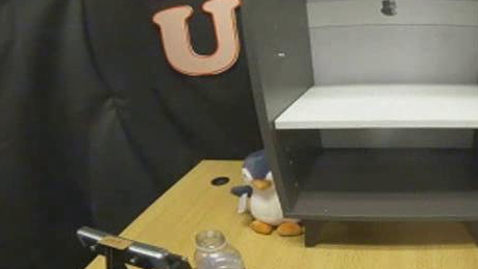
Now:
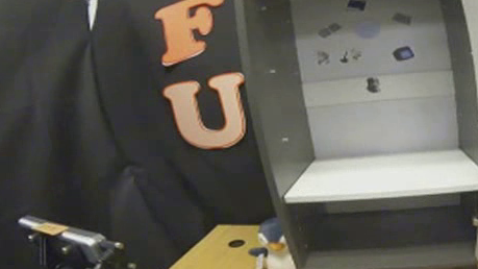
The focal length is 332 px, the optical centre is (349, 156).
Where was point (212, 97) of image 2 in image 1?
[205, 21]
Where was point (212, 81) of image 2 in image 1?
[207, 5]
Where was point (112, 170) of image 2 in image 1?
[94, 103]
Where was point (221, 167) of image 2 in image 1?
[209, 96]
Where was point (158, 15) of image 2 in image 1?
out of view
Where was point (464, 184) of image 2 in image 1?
out of view
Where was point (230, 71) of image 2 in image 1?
out of view
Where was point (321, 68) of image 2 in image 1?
out of view
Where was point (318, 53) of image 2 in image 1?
out of view
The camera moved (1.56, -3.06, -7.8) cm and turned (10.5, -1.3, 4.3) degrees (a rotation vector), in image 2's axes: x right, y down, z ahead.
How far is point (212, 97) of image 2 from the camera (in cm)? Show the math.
In image 1: (205, 21)
Lens distortion: too large to triangulate
Depth by eye ≈ 88.5 cm
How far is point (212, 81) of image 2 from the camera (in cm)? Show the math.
In image 1: (207, 5)
Lens distortion: too large to triangulate
Depth by eye ≈ 86.9 cm
